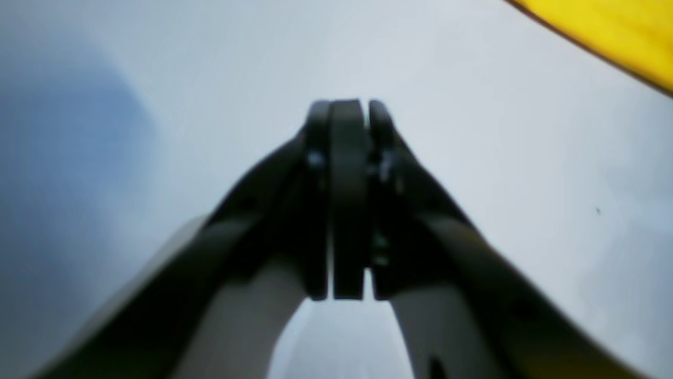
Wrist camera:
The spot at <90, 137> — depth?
175 mm
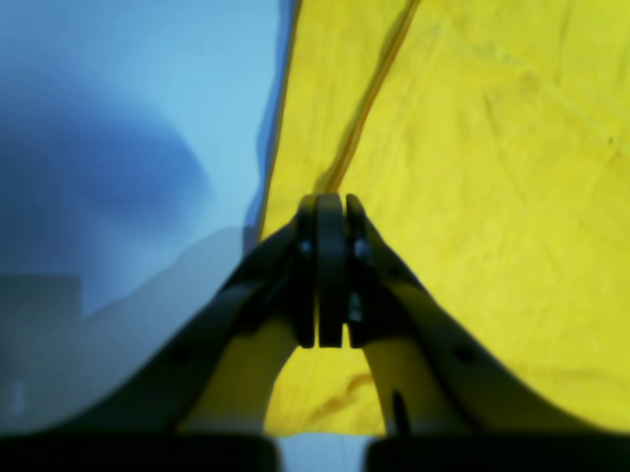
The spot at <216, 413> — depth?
63 mm
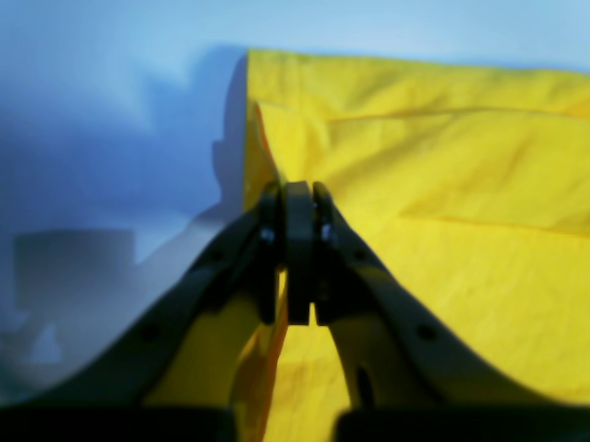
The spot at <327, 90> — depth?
155 mm
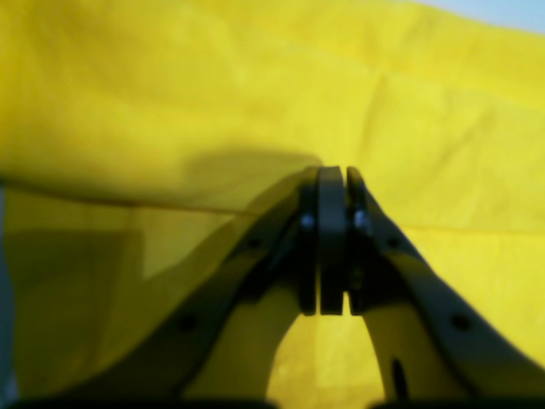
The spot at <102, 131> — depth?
117 mm
